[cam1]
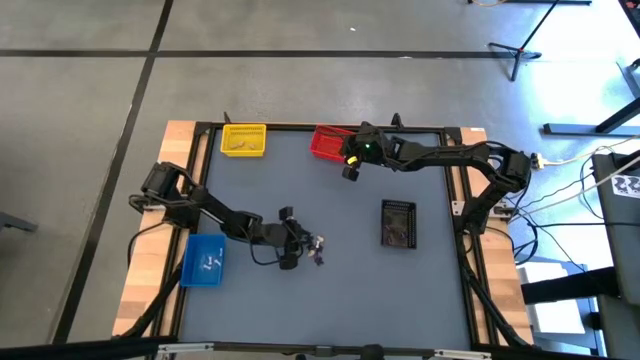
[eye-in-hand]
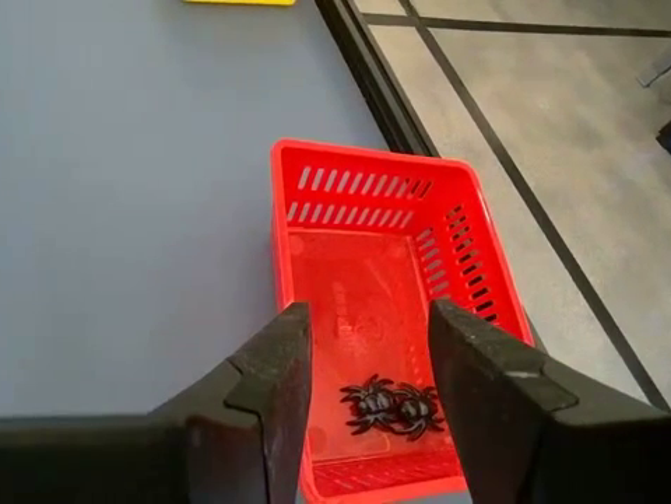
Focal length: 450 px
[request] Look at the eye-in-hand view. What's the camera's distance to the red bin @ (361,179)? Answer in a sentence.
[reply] The picture puts the red bin @ (361,179) at a depth of 0.238 m.
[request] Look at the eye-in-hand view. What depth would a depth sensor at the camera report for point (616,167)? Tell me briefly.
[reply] Measured from the camera, point (616,167) is 1.981 m away.
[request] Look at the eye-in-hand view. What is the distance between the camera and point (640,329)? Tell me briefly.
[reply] Point (640,329) sits 1.556 m from the camera.
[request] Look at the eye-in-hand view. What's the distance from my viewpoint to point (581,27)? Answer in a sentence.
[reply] Relative to the camera, point (581,27) sits at a depth of 2.569 m.
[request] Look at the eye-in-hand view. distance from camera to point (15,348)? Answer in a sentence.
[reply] The estimated depth of point (15,348) from the camera is 0.182 m.
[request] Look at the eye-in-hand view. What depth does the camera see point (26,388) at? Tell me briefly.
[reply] In camera coordinates, point (26,388) has a depth of 0.177 m.
